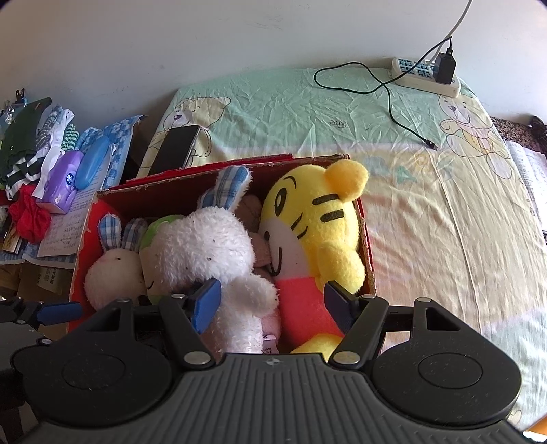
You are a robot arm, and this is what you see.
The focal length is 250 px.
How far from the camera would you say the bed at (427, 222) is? 31.2 cm
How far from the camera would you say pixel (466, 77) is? 46.1 cm
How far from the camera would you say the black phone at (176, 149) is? 43.3 cm
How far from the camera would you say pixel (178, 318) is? 7.5 cm
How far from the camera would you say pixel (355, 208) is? 19.8 cm
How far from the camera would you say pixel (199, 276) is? 15.0 cm
